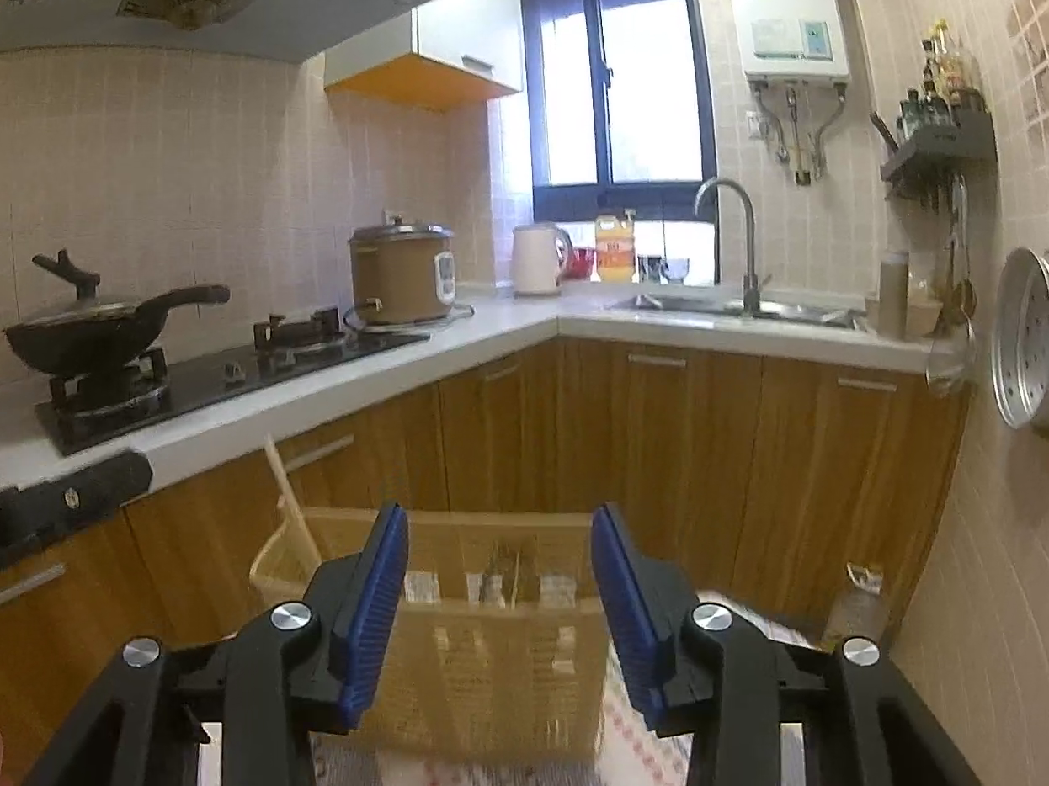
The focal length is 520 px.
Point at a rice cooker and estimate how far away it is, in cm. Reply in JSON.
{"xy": [404, 272], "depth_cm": 120.7}
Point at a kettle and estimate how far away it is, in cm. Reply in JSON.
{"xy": [539, 260], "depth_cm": 166.7}
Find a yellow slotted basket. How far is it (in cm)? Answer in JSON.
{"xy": [505, 688], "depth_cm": 23.6}
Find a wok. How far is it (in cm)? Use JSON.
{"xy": [92, 331], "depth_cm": 56.9}
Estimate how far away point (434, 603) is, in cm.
22.2
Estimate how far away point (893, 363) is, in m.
0.87
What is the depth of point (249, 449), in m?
0.62
